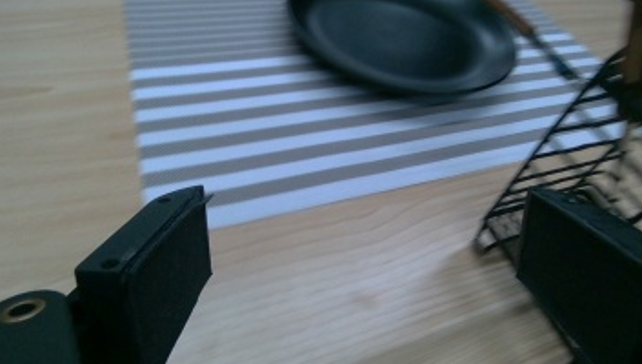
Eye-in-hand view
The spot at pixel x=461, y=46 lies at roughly 37 cm from the camera.
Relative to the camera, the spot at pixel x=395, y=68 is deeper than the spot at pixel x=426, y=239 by 10 cm.
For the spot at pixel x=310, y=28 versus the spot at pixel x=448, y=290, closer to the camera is the spot at pixel x=448, y=290.
